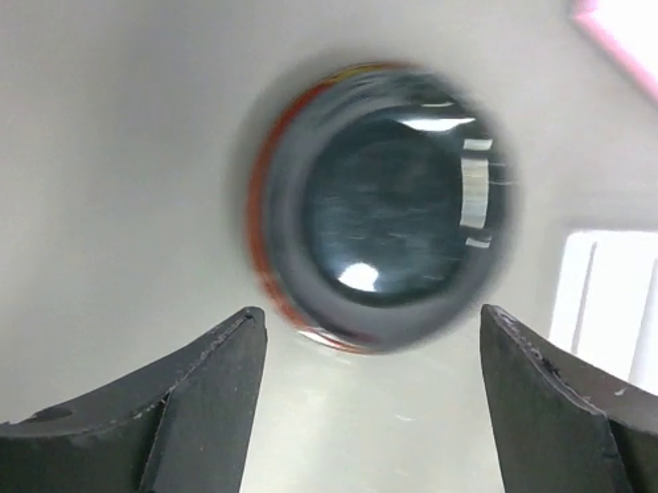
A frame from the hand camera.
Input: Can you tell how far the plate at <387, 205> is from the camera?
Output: Roughly 11.5 in.
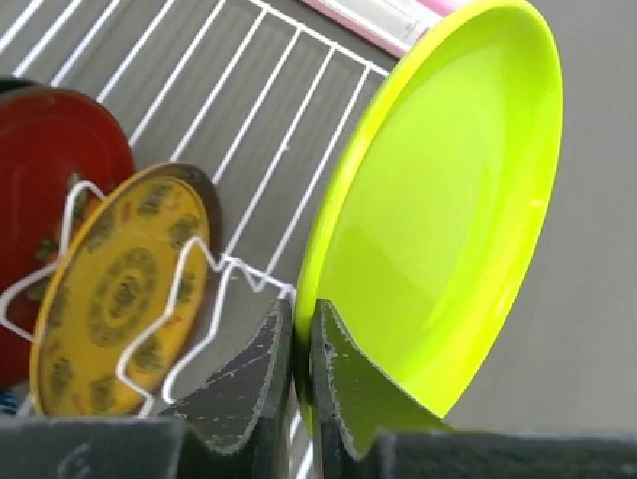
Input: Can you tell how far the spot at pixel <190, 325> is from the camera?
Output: Roughly 14.4 in.
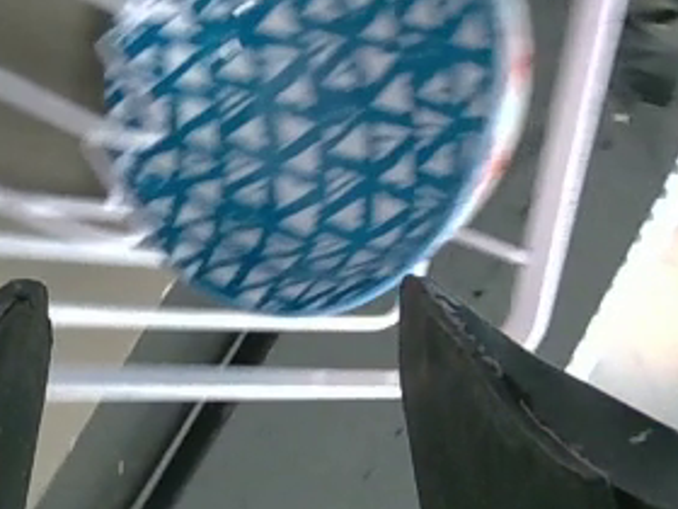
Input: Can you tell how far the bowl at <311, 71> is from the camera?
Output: Roughly 8.6 in.
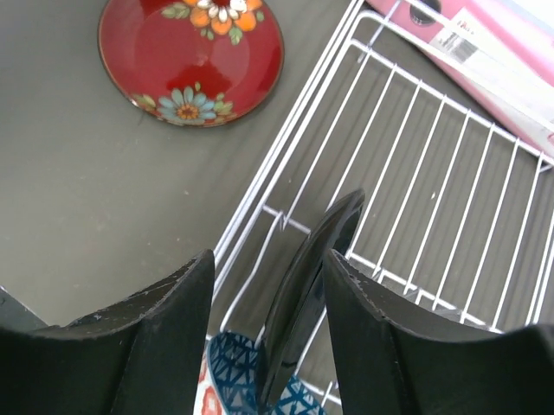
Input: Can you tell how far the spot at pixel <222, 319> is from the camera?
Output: Roughly 10.9 in.
